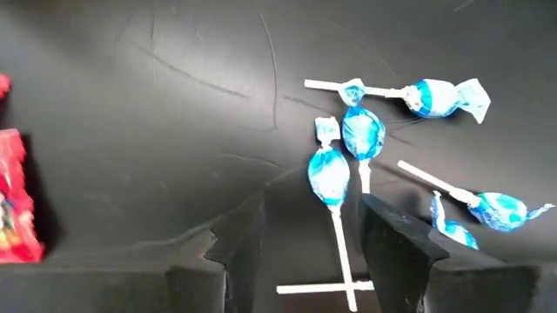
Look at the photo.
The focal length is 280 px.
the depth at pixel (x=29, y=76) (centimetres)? 13.1
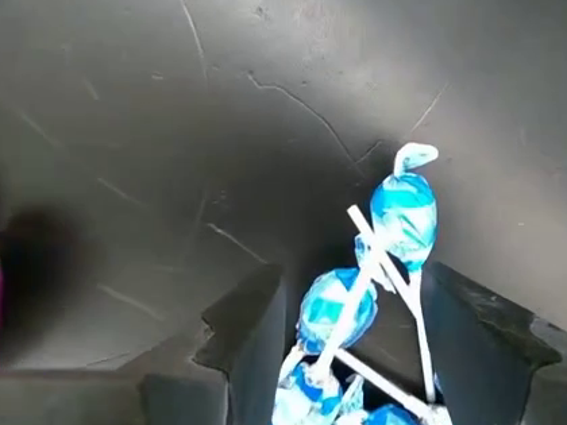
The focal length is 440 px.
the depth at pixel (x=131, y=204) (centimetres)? 13.2
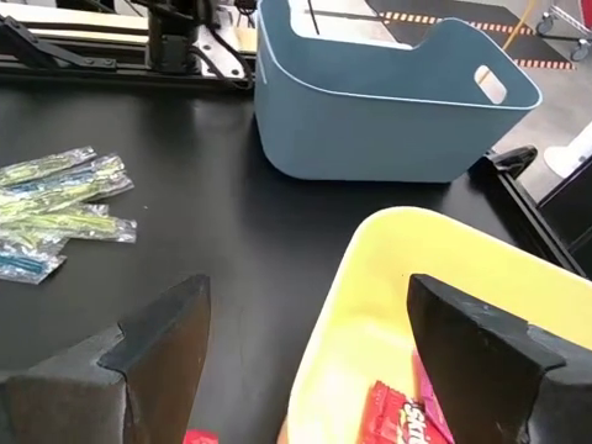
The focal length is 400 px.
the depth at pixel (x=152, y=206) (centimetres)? 35.7
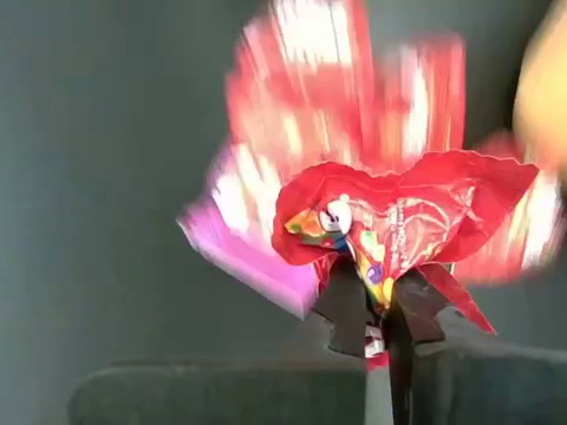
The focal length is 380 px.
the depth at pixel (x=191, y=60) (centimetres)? 23.2
